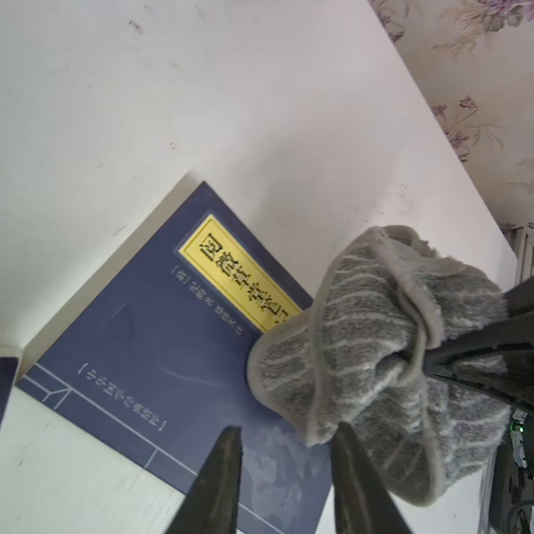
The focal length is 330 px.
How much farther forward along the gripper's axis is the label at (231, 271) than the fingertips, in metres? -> About 0.124 metres.
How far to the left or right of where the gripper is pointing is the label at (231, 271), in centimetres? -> Left: 3.9 centimetres.
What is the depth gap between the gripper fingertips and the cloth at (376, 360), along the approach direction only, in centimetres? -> About 5.1 centimetres.
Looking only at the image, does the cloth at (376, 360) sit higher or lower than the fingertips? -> Higher.
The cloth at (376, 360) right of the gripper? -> Yes.
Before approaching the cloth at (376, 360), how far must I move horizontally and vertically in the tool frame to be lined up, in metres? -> Right: 0.038 metres, then down: 0.021 metres.
